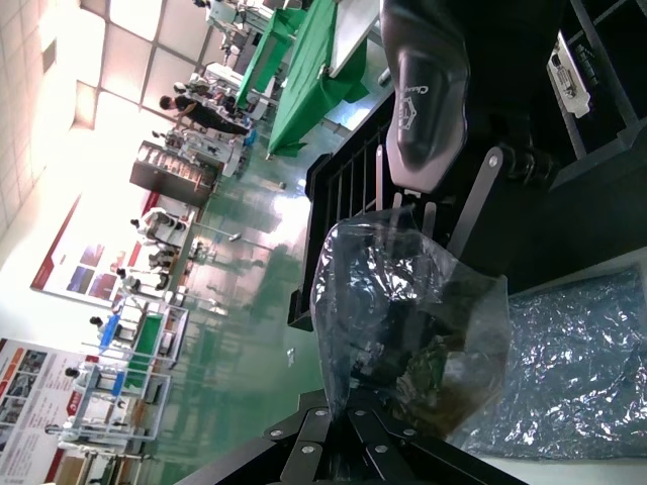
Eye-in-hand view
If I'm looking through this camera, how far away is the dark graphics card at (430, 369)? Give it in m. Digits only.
0.16

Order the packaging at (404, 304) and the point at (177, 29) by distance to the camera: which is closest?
packaging at (404, 304)

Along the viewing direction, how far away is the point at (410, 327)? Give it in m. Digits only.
0.15

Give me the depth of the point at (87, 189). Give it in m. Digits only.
7.13

